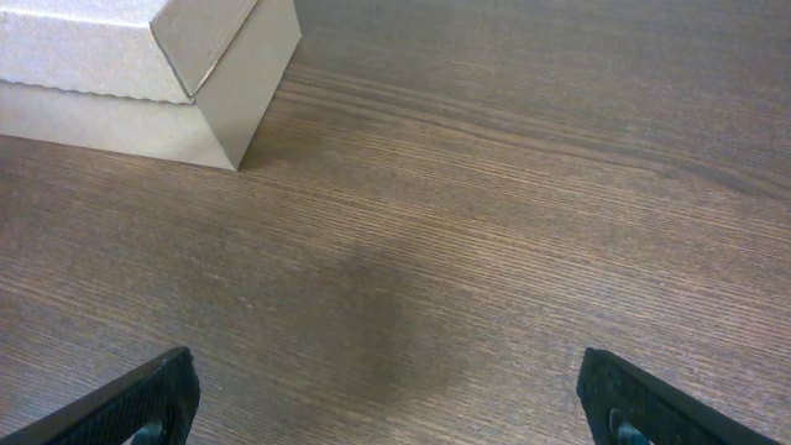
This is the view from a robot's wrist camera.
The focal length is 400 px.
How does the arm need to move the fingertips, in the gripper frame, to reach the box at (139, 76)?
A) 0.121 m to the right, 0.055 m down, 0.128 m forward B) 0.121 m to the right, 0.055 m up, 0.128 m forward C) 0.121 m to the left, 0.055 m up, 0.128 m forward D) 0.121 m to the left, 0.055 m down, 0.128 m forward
C

